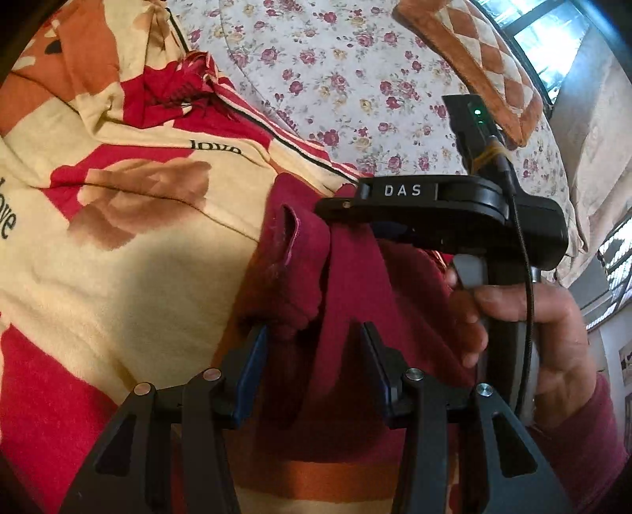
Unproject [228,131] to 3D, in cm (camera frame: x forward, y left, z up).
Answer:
(24.5, 10.4, 15.9)

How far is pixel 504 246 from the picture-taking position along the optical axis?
0.101 metres

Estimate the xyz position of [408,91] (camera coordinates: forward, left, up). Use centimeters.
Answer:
(30.1, -15.0, 28.3)

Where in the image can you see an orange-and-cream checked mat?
(473, 59)

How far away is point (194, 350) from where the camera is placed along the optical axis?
0.101 meters

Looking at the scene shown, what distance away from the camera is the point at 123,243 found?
0.102 m

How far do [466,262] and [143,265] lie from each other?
0.181 m

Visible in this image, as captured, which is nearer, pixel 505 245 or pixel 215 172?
pixel 505 245

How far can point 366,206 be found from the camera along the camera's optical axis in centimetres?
13.0

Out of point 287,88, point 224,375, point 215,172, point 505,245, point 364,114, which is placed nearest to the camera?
point 224,375

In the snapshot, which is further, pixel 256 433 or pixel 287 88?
pixel 287 88

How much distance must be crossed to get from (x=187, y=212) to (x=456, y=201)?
15.3cm

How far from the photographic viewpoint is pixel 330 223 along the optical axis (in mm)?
167

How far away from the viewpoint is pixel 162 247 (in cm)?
11.6

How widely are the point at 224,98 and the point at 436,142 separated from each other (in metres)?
0.341

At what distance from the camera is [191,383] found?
6.9 centimetres

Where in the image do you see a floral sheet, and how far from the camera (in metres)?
(347,79), 0.286 metres

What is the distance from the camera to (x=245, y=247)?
15.7 cm

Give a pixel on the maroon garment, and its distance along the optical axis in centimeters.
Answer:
(354,285), 13.9 centimeters

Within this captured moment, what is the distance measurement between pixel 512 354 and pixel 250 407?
0.461 ft
